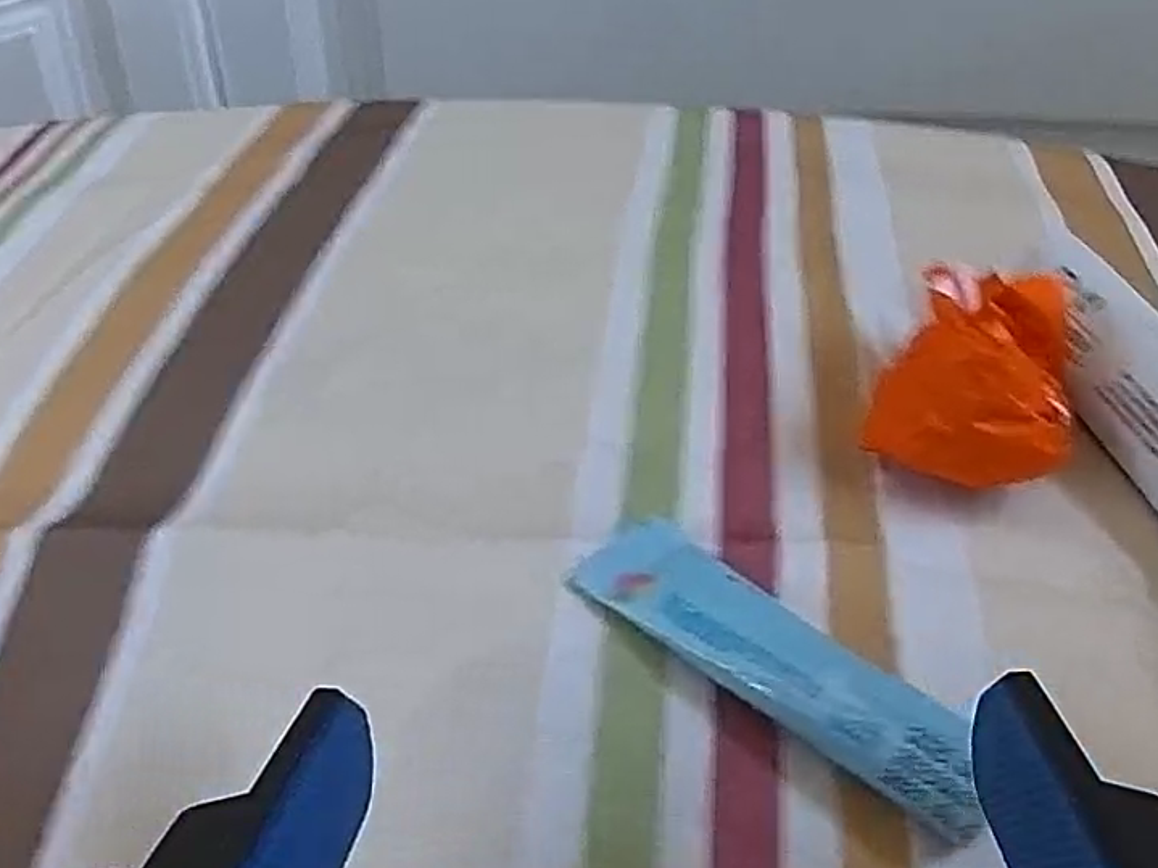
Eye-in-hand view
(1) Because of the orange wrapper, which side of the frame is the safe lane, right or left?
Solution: Left.
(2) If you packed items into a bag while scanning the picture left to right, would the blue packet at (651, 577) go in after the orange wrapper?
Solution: No.
